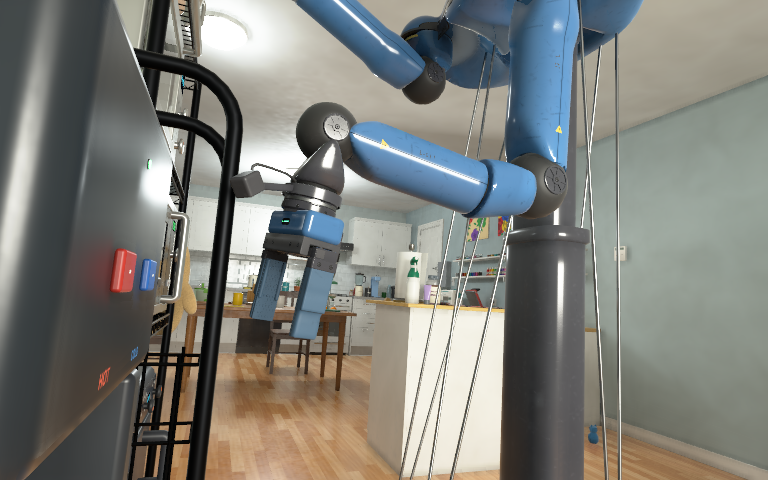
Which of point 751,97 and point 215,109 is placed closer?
point 751,97

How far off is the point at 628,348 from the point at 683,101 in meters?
1.869

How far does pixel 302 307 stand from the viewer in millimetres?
456

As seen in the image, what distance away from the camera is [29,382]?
142 millimetres

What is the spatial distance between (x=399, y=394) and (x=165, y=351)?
4.818 ft

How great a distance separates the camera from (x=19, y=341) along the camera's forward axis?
5.50 inches

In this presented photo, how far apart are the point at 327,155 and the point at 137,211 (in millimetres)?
255

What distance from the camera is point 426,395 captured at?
240.8 cm

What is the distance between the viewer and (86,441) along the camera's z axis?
1.146 feet

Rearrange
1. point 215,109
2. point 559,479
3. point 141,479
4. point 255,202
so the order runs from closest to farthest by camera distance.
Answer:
1. point 559,479
2. point 141,479
3. point 215,109
4. point 255,202

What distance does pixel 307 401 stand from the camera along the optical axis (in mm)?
3792

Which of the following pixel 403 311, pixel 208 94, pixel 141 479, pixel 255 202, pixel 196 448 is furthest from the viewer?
pixel 255 202

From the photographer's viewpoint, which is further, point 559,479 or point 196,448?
point 559,479

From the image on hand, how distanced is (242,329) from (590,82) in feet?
17.230

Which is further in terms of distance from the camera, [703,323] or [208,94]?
[208,94]

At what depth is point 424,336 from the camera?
7.998ft

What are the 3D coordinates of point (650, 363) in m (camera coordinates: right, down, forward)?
(1.966, 0.911, 3.277)

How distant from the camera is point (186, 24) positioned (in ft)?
3.926

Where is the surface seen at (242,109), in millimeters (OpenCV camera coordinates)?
(-1215, -1120, 3813)

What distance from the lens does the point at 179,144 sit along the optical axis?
106.8 centimetres

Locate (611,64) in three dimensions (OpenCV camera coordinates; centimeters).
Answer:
(140.6, -108.5, 274.6)

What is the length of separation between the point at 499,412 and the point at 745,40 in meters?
2.462
